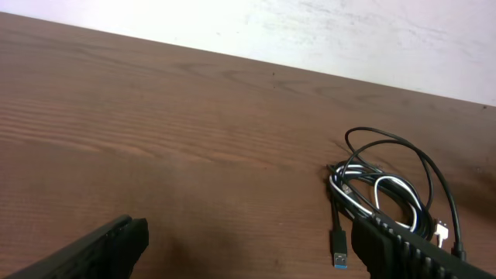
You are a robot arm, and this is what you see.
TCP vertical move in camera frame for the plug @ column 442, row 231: down
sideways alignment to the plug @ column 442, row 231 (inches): right: 10
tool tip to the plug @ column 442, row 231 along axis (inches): 6
